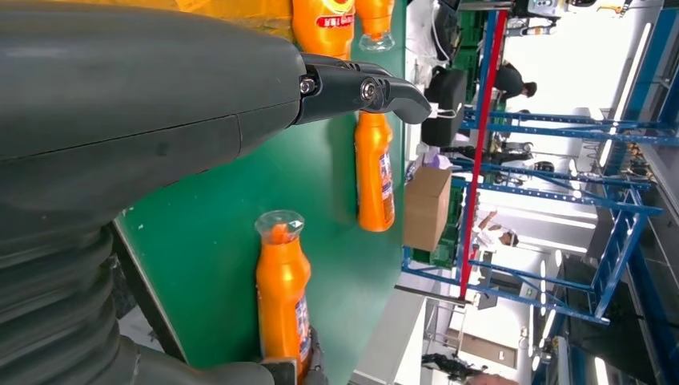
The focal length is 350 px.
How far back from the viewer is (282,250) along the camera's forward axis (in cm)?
43.4

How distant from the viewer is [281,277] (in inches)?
17.09

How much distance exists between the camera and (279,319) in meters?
0.449
